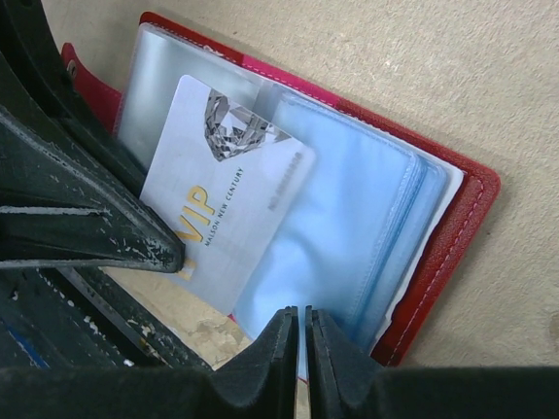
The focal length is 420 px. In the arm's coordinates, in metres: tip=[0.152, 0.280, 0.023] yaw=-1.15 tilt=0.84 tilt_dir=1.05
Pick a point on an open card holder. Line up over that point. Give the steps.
Open card holder: pixel (462, 214)
Spot straight below the gripper: (309, 301)
Gap right in the picture ≈ 0.050 m
Gap up in the picture ≈ 0.035 m
Picture right, in the arm's axes = (cos(yaw), sin(yaw)) = (cos(-1.15), sin(-1.15)) = (0.408, -0.913)
Picture up, in the arm's axes = (-sin(yaw), cos(yaw)) = (0.913, 0.408)
Move = gap right · picture right + gap up · picture up = 0.050 · (0.408, -0.913) + 0.035 · (0.913, 0.408) = (0.052, -0.031) m
Target = tip + move = (0.152, 0.280) + (0.052, -0.031) = (0.204, 0.249) m
Length of the move = √(0.052² + (-0.031)²) = 0.061 m
Lined up before moving (within 0.02 m)? 0.061 ≥ 0.02, so no
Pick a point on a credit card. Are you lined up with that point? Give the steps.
Credit card: pixel (228, 209)
Spot straight below the gripper: (309, 301)
Gap right in the picture ≈ -0.032 m
Gap up in the picture ≈ 0.032 m
Picture right, in the arm's axes = (cos(yaw), sin(yaw)) = (cos(-1.15), sin(-1.15)) = (0.408, -0.913)
Picture up, in the arm's axes = (-sin(yaw), cos(yaw)) = (0.913, 0.408)
Move = gap right · picture right + gap up · picture up = -0.032 · (0.408, -0.913) + 0.032 · (0.913, 0.408) = (0.016, 0.042) m
Target = tip + move = (0.152, 0.280) + (0.016, 0.042) = (0.168, 0.322) m
Length of the move = √(0.016² + 0.042²) = 0.045 m
Lined up (within 0.02 m)? 0.045 ≥ 0.02, so no
